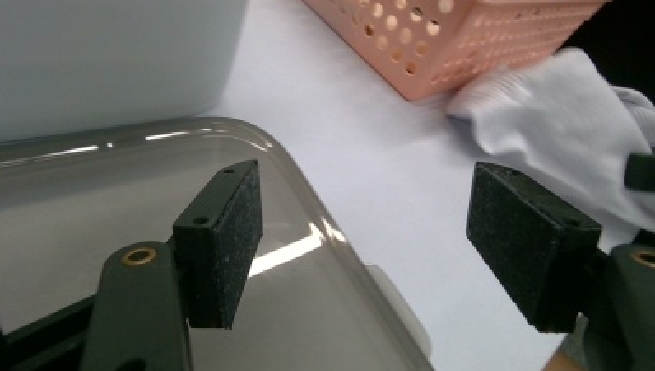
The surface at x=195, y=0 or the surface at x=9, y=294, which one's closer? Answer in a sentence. Looking at the surface at x=9, y=294 and the surface at x=195, y=0, what sits nearer the lens is the surface at x=9, y=294.
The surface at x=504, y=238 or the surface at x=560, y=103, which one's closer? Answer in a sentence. Looking at the surface at x=560, y=103 and the surface at x=504, y=238, what sits nearer the lens is the surface at x=504, y=238.
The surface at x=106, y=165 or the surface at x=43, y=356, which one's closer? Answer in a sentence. Looking at the surface at x=43, y=356 and the surface at x=106, y=165, what sits nearer the lens is the surface at x=43, y=356.
